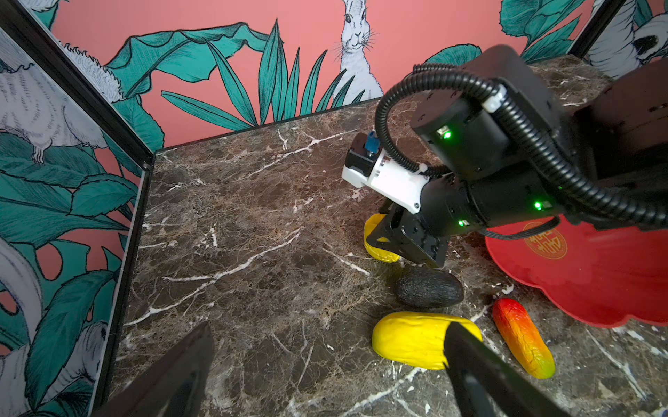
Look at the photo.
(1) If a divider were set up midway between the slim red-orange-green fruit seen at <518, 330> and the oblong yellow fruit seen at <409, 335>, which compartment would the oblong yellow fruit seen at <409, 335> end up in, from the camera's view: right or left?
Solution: Left
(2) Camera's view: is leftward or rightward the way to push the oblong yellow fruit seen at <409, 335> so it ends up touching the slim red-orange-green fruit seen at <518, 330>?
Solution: Rightward
